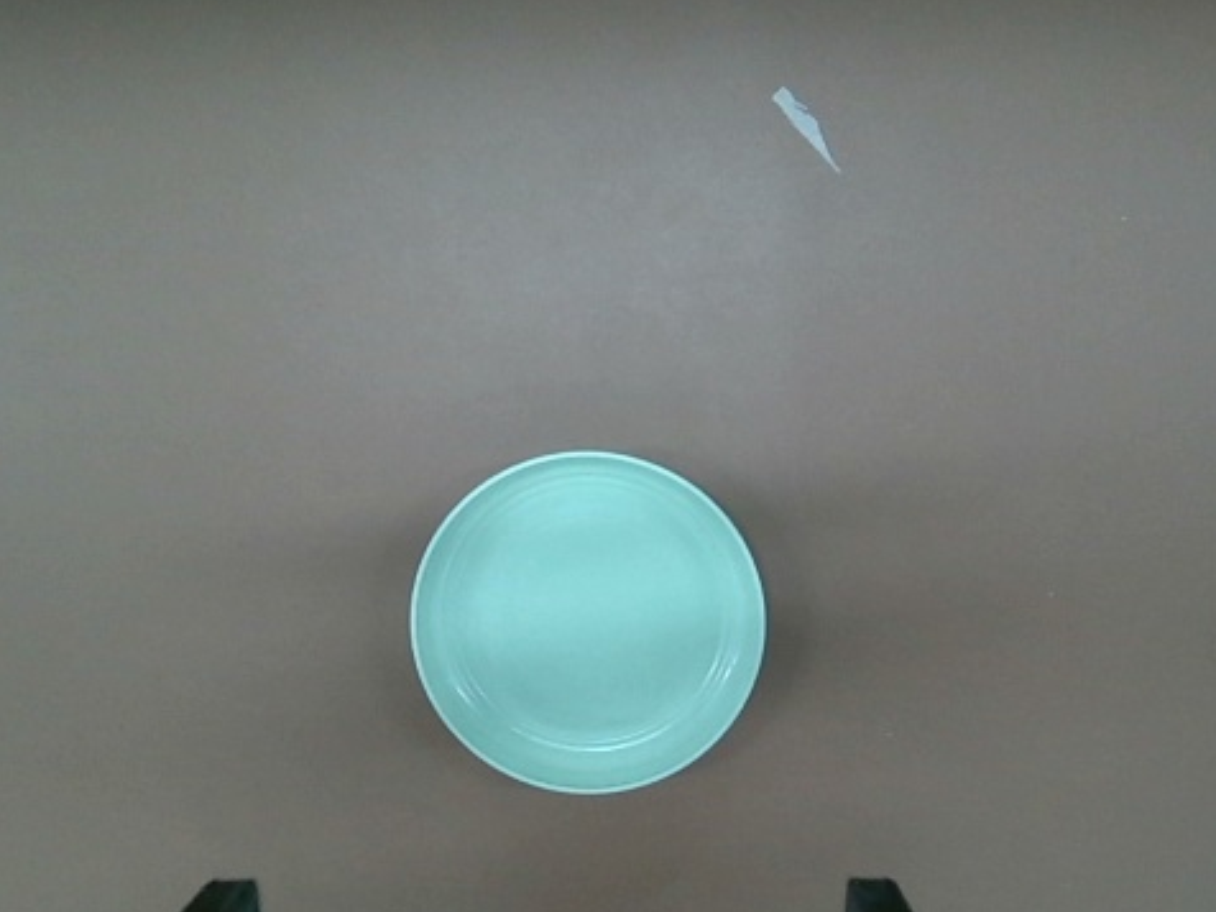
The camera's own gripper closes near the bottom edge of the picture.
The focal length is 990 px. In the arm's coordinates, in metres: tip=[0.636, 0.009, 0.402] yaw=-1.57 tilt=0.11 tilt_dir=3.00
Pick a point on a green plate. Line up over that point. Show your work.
Green plate: pixel (586, 593)
Going straight down, the gripper lands at: (610, 500)
Error right in the image ≈ -0.015 m
Error up in the image ≈ -0.055 m
Image right, in the arm's axes = (cos(yaw), sin(yaw)) = (cos(-1.57), sin(-1.57)) = (0.001, -1.000)
Image up, in the arm's axes = (-sin(yaw), cos(yaw)) = (1.000, 0.001)
Move = error right × image right + error up × image up = -0.015 × (0.001, -1.000) + (-0.055) × (1.000, 0.001) = (-0.055, 0.015) m
Goal = tip + move = (0.636, 0.009) + (-0.055, 0.015) = (0.581, 0.024) m
Distance to move = √((-0.055)² + 0.015²) = 0.057 m
Already lined up (within 0.02 m)? 0.057 ≥ 0.02, so no
